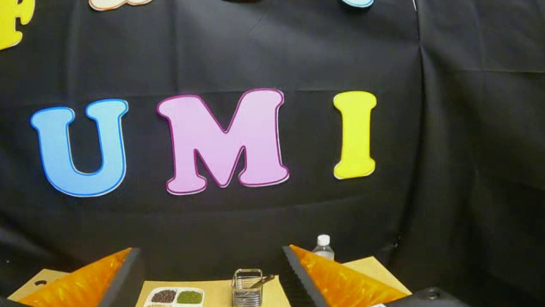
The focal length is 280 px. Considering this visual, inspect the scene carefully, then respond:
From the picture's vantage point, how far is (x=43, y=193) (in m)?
0.67

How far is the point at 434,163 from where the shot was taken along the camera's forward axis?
0.91 m

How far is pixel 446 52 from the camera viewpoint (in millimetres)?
845

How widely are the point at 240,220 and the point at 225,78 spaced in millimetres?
474

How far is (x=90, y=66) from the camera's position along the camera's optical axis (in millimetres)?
673

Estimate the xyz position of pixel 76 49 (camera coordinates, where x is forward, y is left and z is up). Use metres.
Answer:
(0.654, 0.585, 0.367)

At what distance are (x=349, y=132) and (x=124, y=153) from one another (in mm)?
681

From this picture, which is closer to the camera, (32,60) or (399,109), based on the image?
(32,60)

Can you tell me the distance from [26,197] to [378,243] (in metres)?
1.25

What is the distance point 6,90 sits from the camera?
0.60m

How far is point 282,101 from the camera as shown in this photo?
0.81 meters

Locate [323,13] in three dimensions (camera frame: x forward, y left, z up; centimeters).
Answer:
(82.4, -19.2, 52.1)

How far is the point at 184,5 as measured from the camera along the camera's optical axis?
719 mm

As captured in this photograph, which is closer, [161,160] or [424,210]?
[161,160]

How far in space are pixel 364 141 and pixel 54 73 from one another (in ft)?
3.34

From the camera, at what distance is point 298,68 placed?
817 millimetres

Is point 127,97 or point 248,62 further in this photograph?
point 248,62

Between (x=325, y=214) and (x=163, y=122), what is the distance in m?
0.59

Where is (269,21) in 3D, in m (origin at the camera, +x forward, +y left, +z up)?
(0.785, -0.010, 0.463)

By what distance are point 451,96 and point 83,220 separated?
132.5cm

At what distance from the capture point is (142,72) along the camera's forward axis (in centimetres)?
71.3
